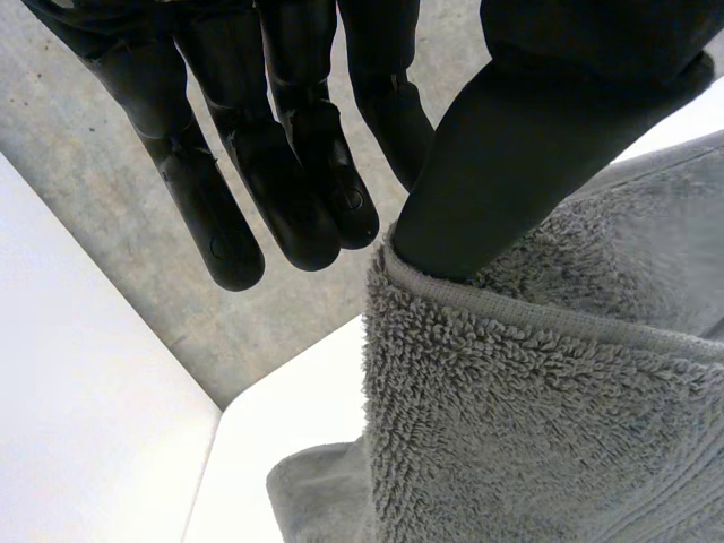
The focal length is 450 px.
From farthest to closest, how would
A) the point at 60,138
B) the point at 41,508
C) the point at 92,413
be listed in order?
the point at 60,138 → the point at 92,413 → the point at 41,508

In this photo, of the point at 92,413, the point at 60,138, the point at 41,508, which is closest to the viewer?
the point at 41,508

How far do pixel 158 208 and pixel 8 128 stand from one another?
0.226 metres

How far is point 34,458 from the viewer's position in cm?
39.9

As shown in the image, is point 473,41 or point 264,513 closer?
point 264,513

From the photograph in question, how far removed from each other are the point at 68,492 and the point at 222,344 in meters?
0.359

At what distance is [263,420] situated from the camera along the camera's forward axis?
2.060 feet

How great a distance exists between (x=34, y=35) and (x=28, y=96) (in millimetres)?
81

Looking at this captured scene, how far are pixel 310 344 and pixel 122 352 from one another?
11.46 inches

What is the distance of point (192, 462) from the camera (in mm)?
598

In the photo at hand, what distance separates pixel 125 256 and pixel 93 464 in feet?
1.148

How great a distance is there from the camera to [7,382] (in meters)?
0.420

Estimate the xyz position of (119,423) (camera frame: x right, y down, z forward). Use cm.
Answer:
(-28.8, 17.6, 52.1)

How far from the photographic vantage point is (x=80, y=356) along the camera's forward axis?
53.1 cm

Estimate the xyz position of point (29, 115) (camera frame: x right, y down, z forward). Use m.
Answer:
(-0.477, -0.228, 0.630)

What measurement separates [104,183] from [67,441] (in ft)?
1.291

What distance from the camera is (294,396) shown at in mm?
635

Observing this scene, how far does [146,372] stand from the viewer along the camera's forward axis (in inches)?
24.95

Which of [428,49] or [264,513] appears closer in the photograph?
[264,513]

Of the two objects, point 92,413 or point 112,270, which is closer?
point 92,413

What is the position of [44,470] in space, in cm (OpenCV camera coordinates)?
(-29.0, 17.8, 40.1)

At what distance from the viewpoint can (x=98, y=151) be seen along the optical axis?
2.151ft

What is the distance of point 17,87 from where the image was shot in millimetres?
618
